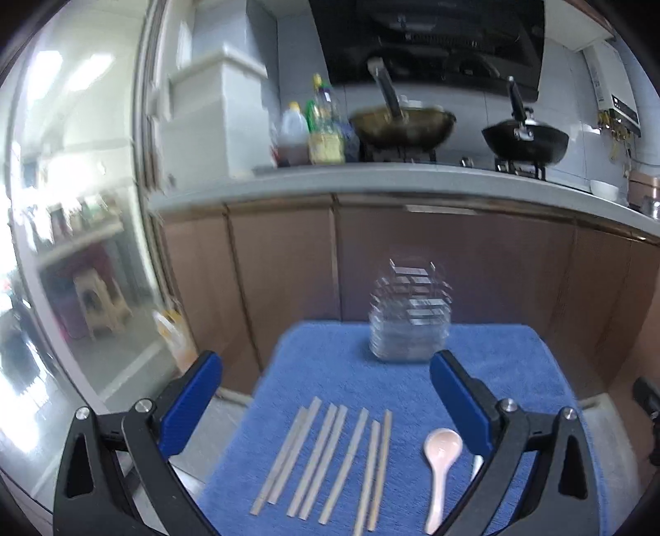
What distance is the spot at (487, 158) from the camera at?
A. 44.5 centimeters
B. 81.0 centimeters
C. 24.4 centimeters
B. 81.0 centimeters
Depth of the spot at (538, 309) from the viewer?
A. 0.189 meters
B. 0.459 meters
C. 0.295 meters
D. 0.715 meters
B. 0.459 meters
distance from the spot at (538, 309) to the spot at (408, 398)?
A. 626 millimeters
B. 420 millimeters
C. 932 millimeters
B. 420 millimeters
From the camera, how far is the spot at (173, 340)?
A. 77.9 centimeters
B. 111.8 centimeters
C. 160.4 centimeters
A. 77.9 centimeters
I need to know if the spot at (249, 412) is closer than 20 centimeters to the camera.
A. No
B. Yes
A. No
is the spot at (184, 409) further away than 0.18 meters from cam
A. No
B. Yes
A. No
